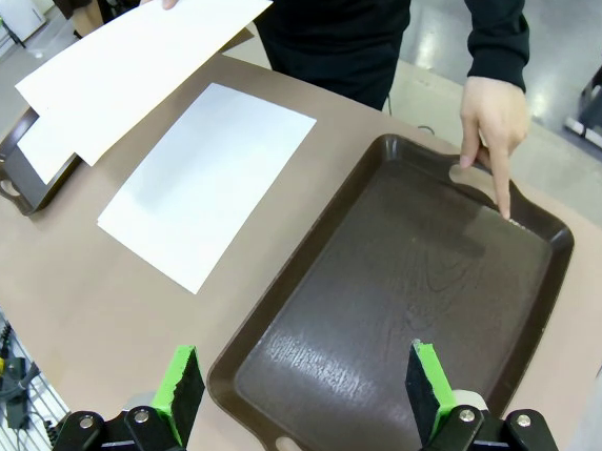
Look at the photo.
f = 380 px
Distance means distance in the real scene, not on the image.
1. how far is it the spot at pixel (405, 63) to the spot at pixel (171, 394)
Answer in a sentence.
A straight line from the spot at pixel (405, 63) to the spot at pixel (171, 394) would be 198.8 cm long.
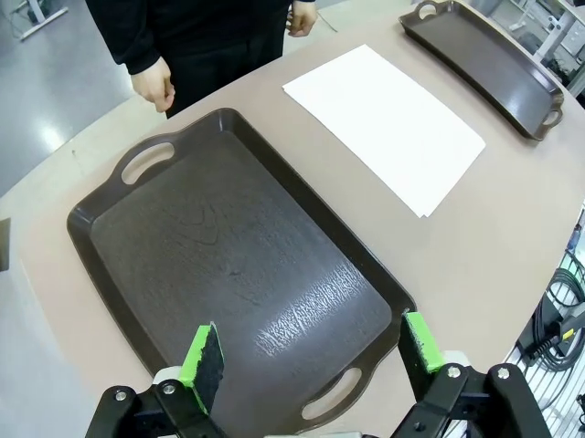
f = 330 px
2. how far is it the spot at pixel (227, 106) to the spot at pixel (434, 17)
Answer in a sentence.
A straight line from the spot at pixel (227, 106) to the spot at pixel (434, 17) would be 56.6 cm long.
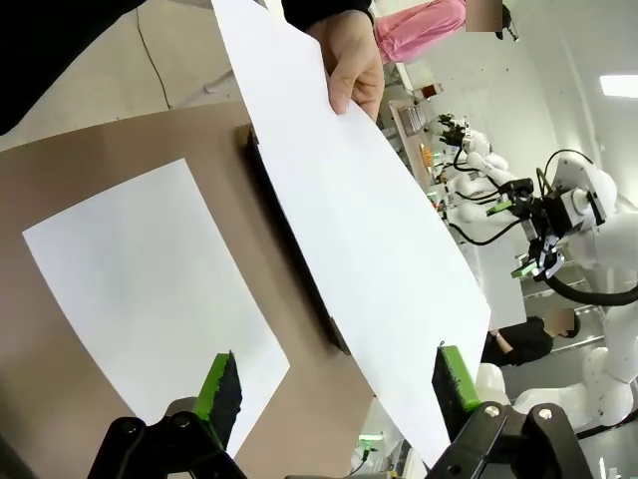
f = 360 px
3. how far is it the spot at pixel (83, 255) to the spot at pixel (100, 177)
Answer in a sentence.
A straight line from the spot at pixel (83, 255) to the spot at pixel (100, 177) would be 7.6 cm long.
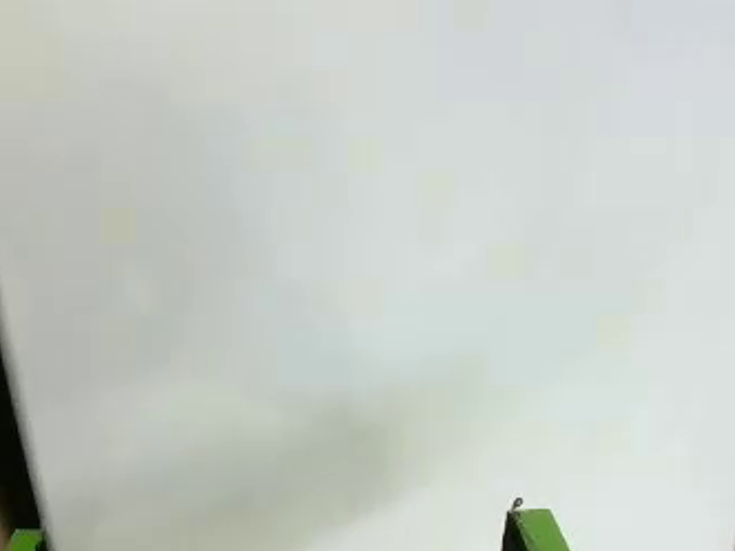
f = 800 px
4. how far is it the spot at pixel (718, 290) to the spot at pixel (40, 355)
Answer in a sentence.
A straight line from the spot at pixel (718, 290) to the spot at pixel (40, 355) would be 20.2 cm long.
